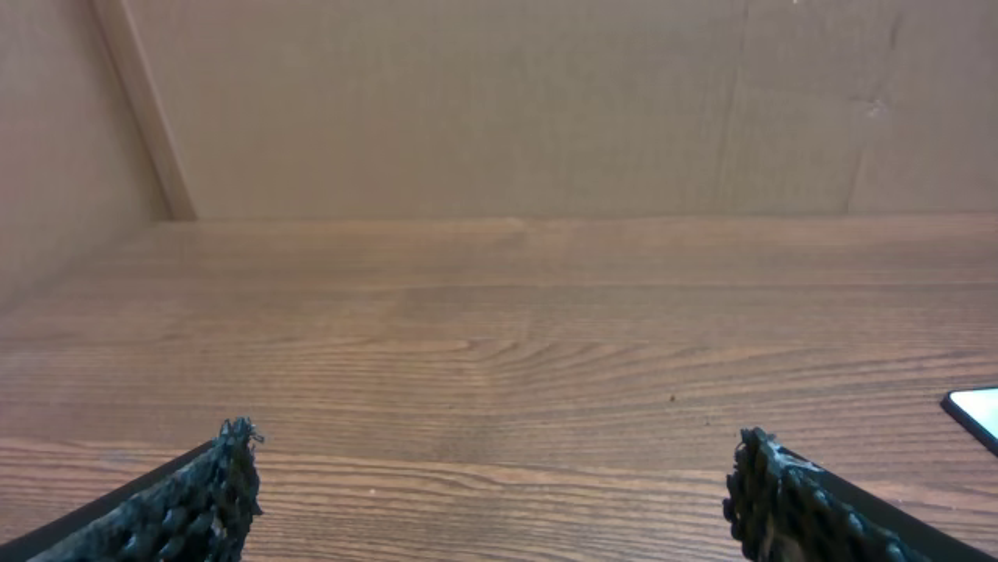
Query: Would the phone remain out ahead of the end effector after it moves 9 centimeters forward? (Y/N)
Result: Y
Query: How should I move, left or right, to get my gripper in line with the phone?
Result: right
